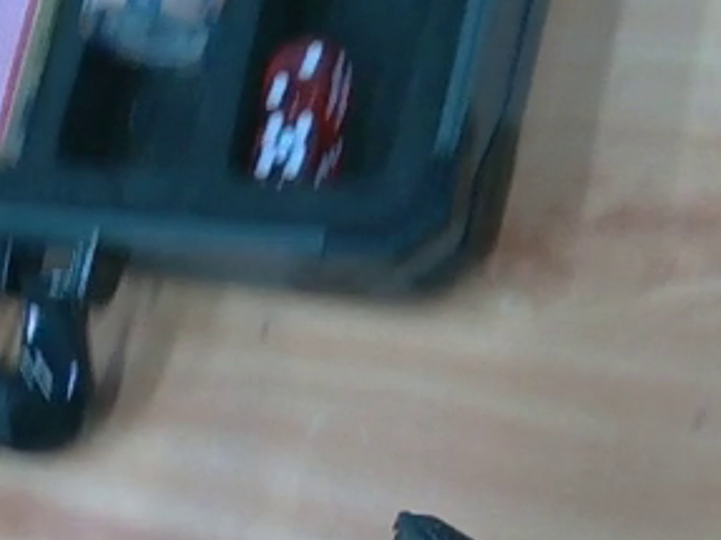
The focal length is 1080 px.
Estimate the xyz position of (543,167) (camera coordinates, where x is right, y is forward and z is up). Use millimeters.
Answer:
(45, 298, 26)

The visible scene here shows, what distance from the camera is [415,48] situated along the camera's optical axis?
28.4cm

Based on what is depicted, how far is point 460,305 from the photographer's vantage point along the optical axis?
11.49 inches

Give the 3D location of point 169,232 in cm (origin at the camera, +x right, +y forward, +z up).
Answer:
(-4.7, 26.4, 0.9)

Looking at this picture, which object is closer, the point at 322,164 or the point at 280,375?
the point at 322,164

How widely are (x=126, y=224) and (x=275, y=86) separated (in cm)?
5.0

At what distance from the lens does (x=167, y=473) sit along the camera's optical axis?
302mm

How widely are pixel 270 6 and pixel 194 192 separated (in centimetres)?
5.2

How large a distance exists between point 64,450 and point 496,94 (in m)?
0.159

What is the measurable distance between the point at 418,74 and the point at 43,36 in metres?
0.106

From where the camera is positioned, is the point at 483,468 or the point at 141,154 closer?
the point at 483,468

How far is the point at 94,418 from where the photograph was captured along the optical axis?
31.5 centimetres

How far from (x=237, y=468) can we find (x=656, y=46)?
0.153 metres

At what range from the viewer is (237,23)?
27.7 centimetres

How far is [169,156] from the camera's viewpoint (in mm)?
293

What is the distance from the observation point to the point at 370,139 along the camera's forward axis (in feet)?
0.910

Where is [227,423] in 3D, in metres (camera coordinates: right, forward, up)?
(-0.038, 0.301, -0.043)

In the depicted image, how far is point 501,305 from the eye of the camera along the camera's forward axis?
289mm

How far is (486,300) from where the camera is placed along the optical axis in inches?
11.43

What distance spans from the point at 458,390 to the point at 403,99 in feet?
0.244
